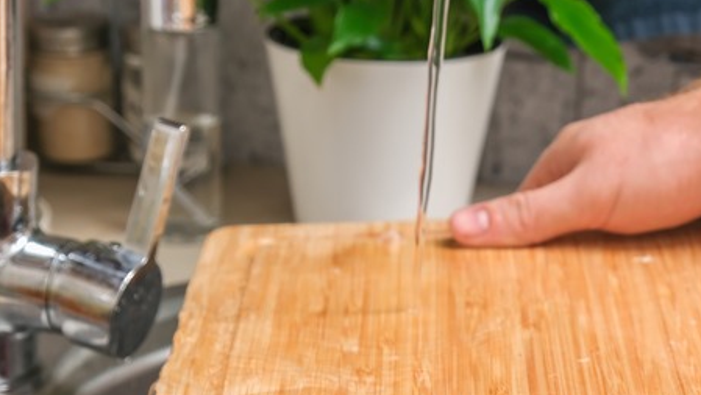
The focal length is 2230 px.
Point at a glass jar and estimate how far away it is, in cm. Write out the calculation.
Location: (71, 88)
Edges: (67, 13), (74, 164)
Apparent size = √((74 − 67)² + (164 − 13)²) = 151 px
Actual size ≈ 9.1 cm
Depth = focal length × actual size ÷ apparent size = 2230 × 9.1 ÷ 151 = 134.4 cm
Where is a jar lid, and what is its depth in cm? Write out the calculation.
Location: (69, 32)
Edges: (30, 33), (105, 30)
Apparent size = √((105 − 30)² + (33 − 30)²) = 75 px
Actual size ≈ 4.5 cm
Depth = focal length × actual size ÷ apparent size = 2230 × 4.5 ÷ 75 = 133.8 cm
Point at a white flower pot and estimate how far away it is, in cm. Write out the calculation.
Location: (378, 133)
Edges: (284, 142), (487, 124)
Apparent size = √((487 − 284)² + (142 − 124)²) = 204 px
Actual size ≈ 11.6 cm
Depth = focal length × actual size ÷ apparent size = 2230 × 11.6 ÷ 204 = 126.8 cm
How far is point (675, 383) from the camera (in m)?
1.033
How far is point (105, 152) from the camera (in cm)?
138.4
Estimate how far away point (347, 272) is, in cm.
112.6
